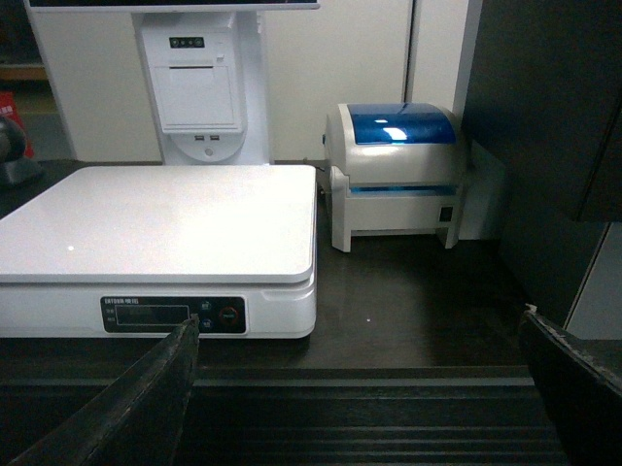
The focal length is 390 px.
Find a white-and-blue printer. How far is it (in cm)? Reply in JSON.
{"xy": [396, 155], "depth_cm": 47.7}
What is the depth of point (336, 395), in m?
0.380
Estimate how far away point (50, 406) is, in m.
0.372
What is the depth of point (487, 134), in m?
0.417
